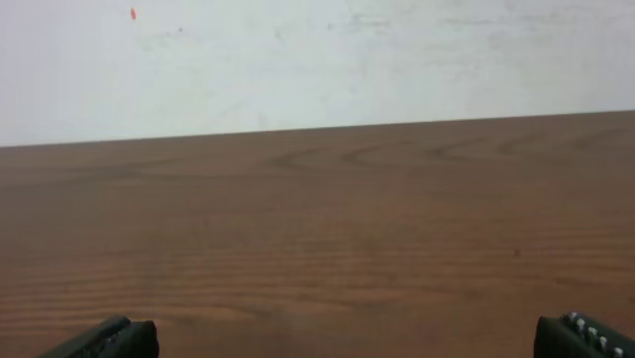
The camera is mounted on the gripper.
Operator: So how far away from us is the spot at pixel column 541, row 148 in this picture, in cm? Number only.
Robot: 52.9
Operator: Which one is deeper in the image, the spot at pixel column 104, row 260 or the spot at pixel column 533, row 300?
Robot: spot at pixel column 104, row 260
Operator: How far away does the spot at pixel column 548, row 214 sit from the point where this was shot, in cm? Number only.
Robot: 40.3
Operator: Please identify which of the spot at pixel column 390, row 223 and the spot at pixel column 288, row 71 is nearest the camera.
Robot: spot at pixel column 390, row 223
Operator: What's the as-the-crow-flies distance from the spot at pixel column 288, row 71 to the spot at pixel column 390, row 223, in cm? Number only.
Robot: 28.0
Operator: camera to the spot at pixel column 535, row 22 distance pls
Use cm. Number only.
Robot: 55.4
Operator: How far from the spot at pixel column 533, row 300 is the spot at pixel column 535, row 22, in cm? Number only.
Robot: 41.5
